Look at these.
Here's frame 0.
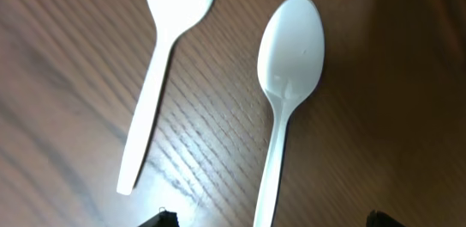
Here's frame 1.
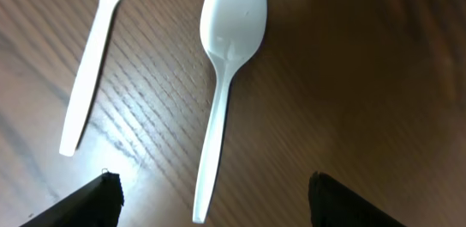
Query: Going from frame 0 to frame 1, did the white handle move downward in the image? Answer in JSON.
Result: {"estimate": "no"}
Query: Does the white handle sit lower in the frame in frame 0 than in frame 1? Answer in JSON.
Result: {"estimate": "yes"}
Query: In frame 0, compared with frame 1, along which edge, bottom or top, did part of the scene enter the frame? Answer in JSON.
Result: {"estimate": "top"}
